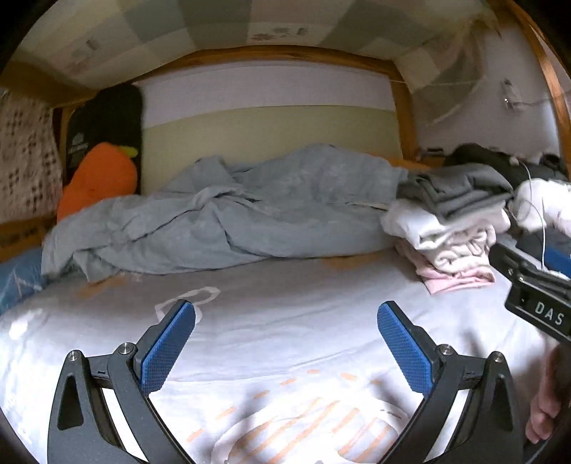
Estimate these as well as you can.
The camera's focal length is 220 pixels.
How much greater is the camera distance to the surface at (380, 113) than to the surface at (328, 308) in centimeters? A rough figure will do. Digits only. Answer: 78
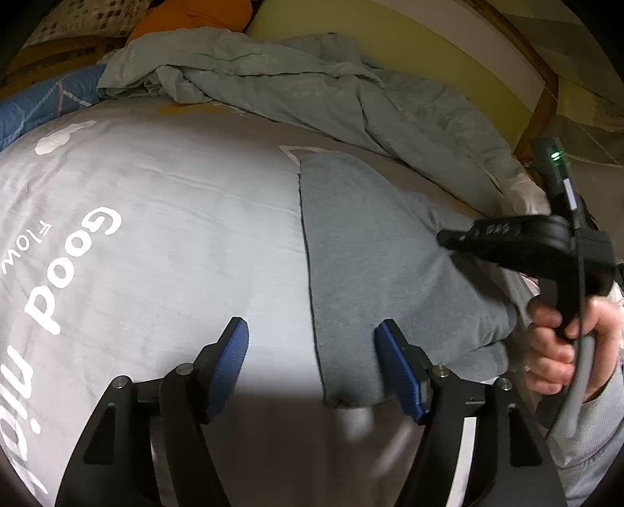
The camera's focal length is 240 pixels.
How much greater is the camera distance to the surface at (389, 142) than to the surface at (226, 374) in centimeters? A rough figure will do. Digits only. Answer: 36
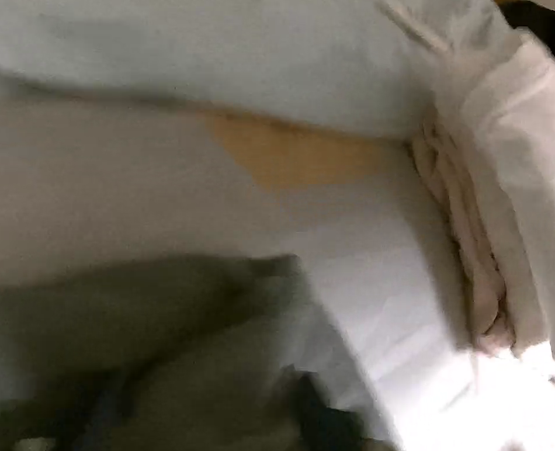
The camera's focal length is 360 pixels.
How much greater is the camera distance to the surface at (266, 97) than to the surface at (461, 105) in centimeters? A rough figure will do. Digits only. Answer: 4
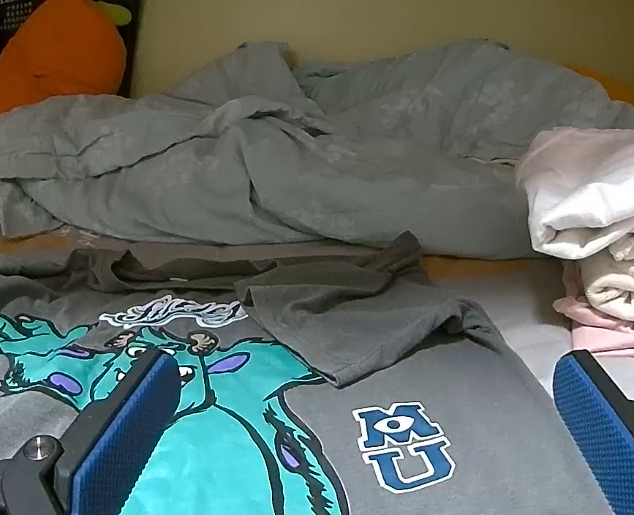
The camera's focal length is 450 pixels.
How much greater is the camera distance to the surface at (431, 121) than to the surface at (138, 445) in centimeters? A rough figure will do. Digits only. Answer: 65
